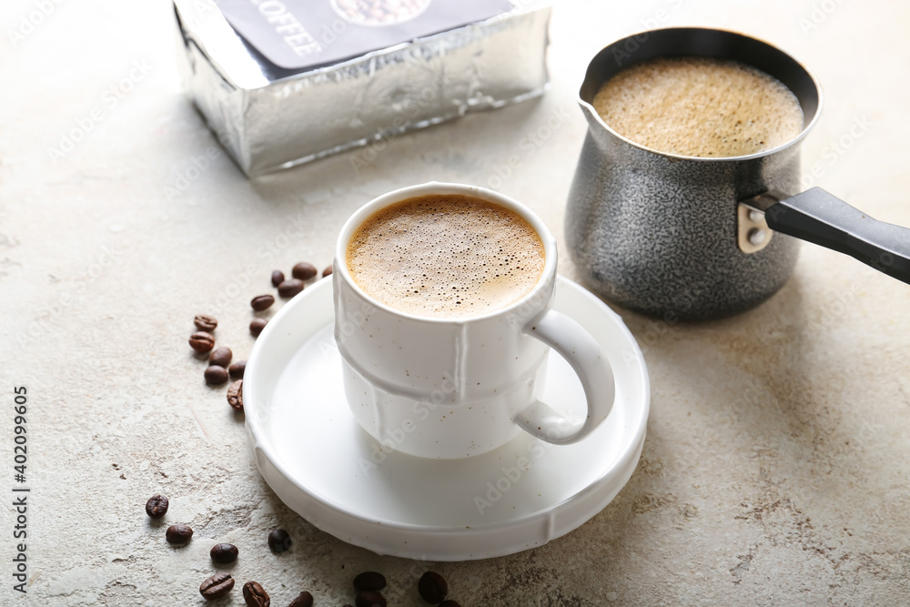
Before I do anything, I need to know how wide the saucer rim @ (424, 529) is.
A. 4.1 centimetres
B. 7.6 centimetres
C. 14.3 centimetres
C.
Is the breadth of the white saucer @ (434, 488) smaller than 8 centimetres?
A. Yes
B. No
B.
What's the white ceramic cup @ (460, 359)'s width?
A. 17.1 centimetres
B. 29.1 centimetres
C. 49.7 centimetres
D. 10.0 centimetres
D.
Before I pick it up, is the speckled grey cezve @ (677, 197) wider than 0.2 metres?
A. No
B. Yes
A.
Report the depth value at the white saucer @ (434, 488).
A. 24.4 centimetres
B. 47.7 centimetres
B.
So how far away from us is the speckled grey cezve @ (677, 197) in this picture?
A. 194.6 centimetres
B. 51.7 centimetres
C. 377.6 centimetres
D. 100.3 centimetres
B.
